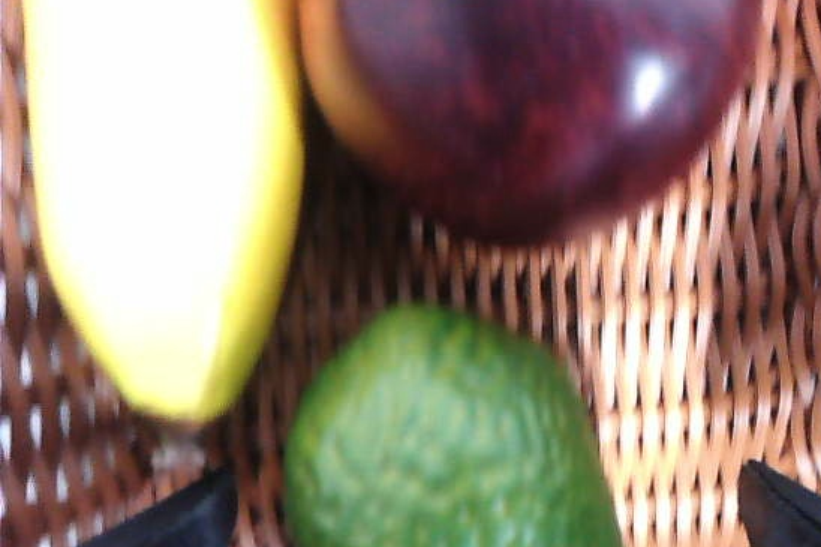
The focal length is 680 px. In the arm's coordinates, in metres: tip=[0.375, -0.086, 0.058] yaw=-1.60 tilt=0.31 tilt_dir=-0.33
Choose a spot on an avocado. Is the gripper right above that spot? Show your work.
Avocado: pixel (457, 507)
Where the gripper would land: (496, 483)
Error right in the image: about -0.008 m
Error up in the image: about 0.005 m (measured in the arm's xy plane; from this camera angle, the point appears below the landing spot)
Image right, in the arm's axes = (cos(yaw), sin(yaw)) = (cos(-1.60), sin(-1.60)) = (-0.029, -1.000)
Image up, in the arm's axes = (-sin(yaw), cos(yaw)) = (1.000, -0.029)
Move = error right * image right + error up * image up = -0.008 * (-0.029, -1.000) + 0.005 * (1.000, -0.029) = (0.005, 0.008) m
New position = tip + move = (0.375, -0.086) + (0.005, 0.008) = (0.380, -0.078) m
Length of the move = sqrt(0.005^2 + 0.008^2) = 0.009 m
Lined up (within 0.02 m)? 0.009 < 0.02, so yes
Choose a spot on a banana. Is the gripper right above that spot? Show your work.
Banana: pixel (158, 170)
Where the gripper would land: (496, 483)
Error right in the image: about -0.051 m
Error up in the image: about 0.054 m
Image right, in the arm's axes = (cos(yaw), sin(yaw)) = (cos(-1.60), sin(-1.60)) = (-0.029, -1.000)
Image up, in the arm's axes = (-sin(yaw), cos(yaw)) = (1.000, -0.029)
Move = error right * image right + error up * image up = -0.051 * (-0.029, -1.000) + 0.054 * (1.000, -0.029) = (0.055, 0.049) m
New position = tip + move = (0.375, -0.086) + (0.055, 0.049) = (0.430, -0.037) m
Length of the move = sqrt(0.055^2 + 0.049^2) = 0.074 m
Lined up (within 0.02 m)? 0.074 >= 0.02, so no
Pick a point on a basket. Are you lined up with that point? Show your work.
Basket: pixel (779, 334)
Where the gripper would land: (496, 483)
Error right in the image: about 0.066 m
Error up in the image: about 0.024 m
Image right, in the arm's axes = (cos(yaw), sin(yaw)) = (cos(-1.60), sin(-1.60)) = (-0.029, -1.000)
Image up, in the arm's axes = (-sin(yaw), cos(yaw)) = (1.000, -0.029)
Move = error right * image right + error up * image up = 0.066 * (-0.029, -1.000) + 0.024 * (1.000, -0.029) = (0.022, -0.067) m
New position = tip + move = (0.375, -0.086) + (0.022, -0.067) = (0.397, -0.153) m
Length of the move = sqrt(0.022^2 + (-0.067)^2) = 0.071 m
Lined up (within 0.02 m)? 0.071 >= 0.02, so no
